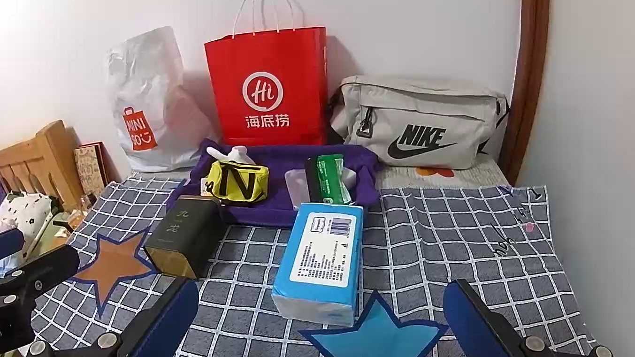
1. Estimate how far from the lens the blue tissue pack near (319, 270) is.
0.315m
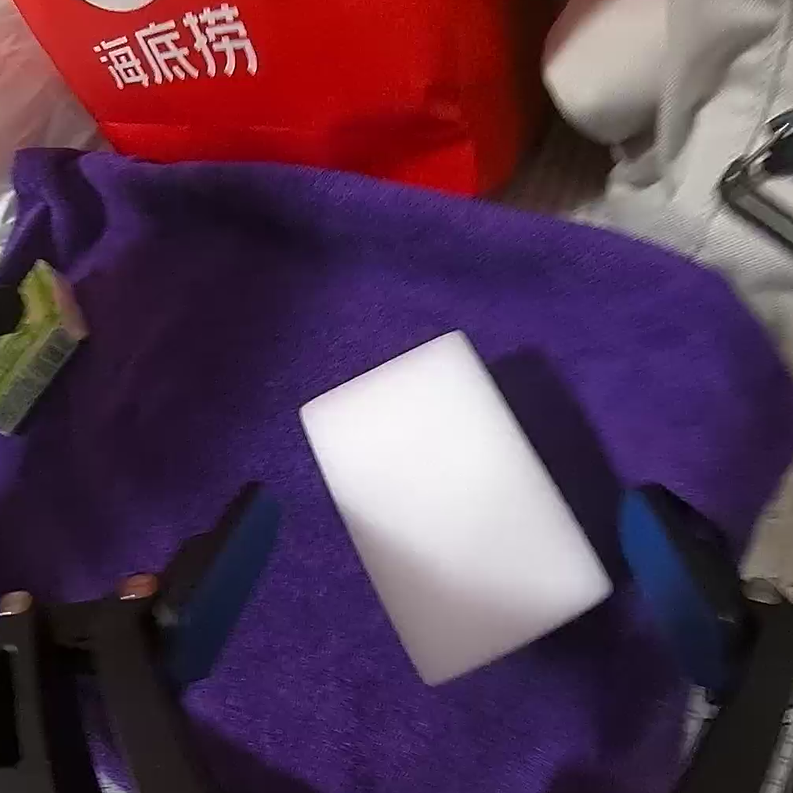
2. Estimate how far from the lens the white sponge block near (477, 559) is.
0.103m
